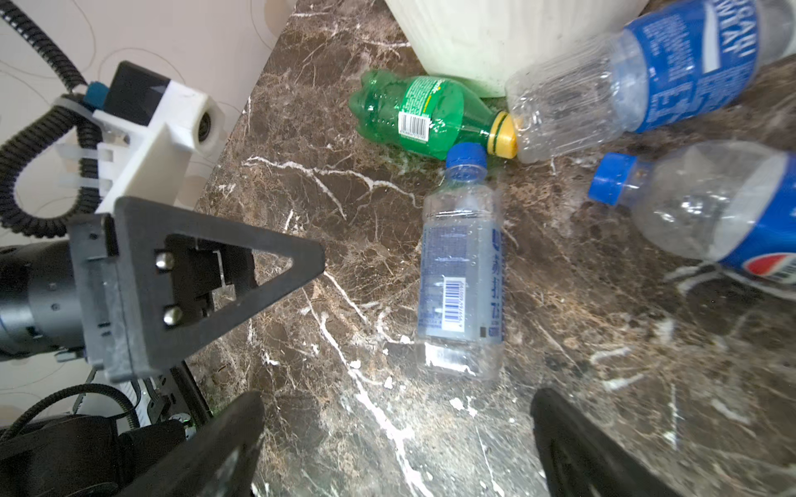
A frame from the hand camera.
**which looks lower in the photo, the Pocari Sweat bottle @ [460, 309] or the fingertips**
In the photo, the fingertips appear lower than the Pocari Sweat bottle @ [460, 309].

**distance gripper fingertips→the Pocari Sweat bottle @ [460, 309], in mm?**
100 mm away.

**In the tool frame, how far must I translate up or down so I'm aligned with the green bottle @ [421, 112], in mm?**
In the tool frame, the vertical correction needed to align with the green bottle @ [421, 112] is 76 mm up.

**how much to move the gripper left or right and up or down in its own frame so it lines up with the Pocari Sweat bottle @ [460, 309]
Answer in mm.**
Move 43 mm to the right and 31 mm down.

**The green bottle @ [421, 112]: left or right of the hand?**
The answer is right.

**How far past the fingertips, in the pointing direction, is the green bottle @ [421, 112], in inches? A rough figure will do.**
It's 7 in.

